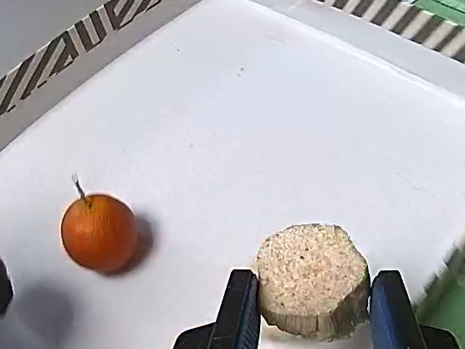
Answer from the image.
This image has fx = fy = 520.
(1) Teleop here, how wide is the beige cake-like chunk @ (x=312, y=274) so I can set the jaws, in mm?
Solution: 25 mm
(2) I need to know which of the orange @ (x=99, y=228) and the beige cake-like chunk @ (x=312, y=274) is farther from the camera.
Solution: the orange
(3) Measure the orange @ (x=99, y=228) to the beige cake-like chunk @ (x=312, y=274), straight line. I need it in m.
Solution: 0.104 m
